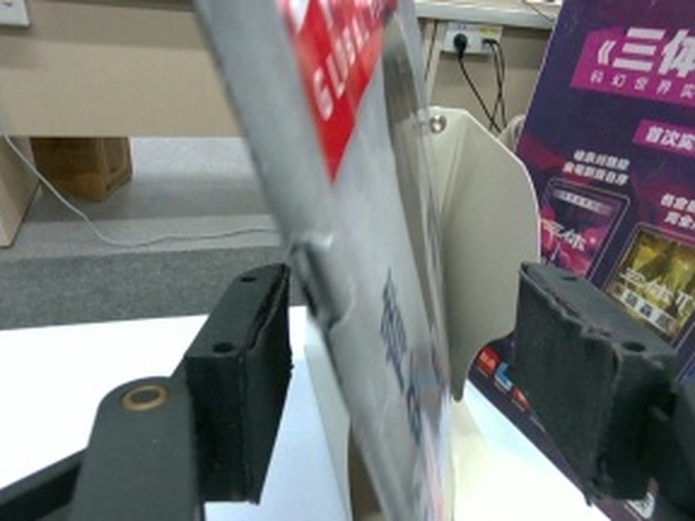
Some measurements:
Question: Report the depth value at the point at (447,63). I need it in metres. Round it.
Answer: about 1.5 m

Question: Estimate how far from the lens the point at (522,51) is. I need it in metres. Round it.
Answer: about 1.5 m

Question: How far is the point at (170,49) located from the point at (522,51)? I need it in metres. Round it.
Answer: about 1.0 m

Question: Depth comparison between the point at (462,281) and the point at (148,300): which is farther?
Answer: the point at (148,300)

Question: how far between the point at (447,63) and the point at (664,418)
I need it in metres. Round it.
Answer: about 1.6 m

Question: i need the depth for the point at (170,49)
I need it in metres. Round it.
Answer: about 1.3 m

Question: how about the point at (664,418), is it farther than 0.045 m from the camera
(Y/N)
Answer: Y

